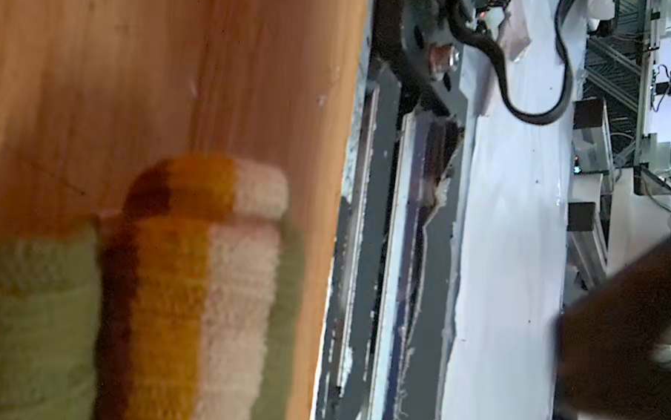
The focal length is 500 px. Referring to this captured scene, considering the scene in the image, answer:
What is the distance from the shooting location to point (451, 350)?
0.894 feet

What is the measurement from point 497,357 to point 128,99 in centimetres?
32.3

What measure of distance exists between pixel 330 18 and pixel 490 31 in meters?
0.17

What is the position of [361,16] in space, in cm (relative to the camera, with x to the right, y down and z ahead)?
(0.5, -5.6, 17.6)

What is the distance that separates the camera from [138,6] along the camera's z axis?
93mm

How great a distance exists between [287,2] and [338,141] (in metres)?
0.04

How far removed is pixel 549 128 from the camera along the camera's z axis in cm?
49.5

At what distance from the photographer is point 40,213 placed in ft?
0.24

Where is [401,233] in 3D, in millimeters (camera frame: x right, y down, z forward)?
(23, 10, 216)

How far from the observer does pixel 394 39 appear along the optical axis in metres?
0.19

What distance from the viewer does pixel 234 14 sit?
119 millimetres

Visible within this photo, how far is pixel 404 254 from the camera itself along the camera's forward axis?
218 millimetres

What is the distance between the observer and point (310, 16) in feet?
0.49

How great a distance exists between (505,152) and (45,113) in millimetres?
318

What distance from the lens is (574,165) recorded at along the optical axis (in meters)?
0.63

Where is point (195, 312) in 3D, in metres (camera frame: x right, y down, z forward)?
(-0.019, 0.013, 0.065)

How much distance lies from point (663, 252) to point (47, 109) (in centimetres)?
9.9

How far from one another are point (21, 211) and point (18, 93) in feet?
0.06

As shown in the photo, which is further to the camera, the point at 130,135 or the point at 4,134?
the point at 130,135
